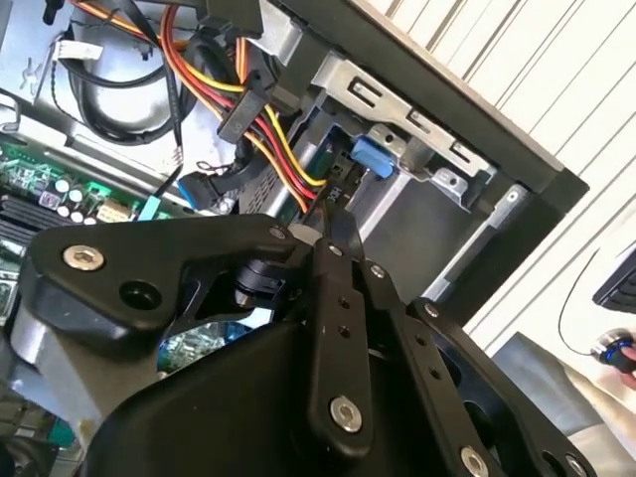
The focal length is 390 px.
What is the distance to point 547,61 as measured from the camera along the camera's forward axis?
1.024 ft

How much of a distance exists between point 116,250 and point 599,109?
0.411m

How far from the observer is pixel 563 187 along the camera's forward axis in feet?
0.521

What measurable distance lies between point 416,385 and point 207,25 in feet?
0.330

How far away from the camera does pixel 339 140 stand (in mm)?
161

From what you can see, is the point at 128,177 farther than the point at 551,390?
No

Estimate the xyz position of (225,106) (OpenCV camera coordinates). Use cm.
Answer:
(-3.4, -4.8, 14.3)

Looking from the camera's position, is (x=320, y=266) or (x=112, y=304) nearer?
(x=112, y=304)

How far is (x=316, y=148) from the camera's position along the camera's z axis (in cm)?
16.0

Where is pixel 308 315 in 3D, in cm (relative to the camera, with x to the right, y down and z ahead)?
(-0.2, 1.7, 8.7)

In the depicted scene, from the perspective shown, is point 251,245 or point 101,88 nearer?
point 251,245

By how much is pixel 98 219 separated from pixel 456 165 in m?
0.250

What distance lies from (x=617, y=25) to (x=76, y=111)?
1.358 ft

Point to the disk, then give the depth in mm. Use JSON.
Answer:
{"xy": [365, 154], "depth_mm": 151}

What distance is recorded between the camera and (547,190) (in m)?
0.159

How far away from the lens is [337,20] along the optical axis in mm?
116

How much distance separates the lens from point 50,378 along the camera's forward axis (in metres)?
0.064

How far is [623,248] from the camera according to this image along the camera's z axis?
58.2 cm
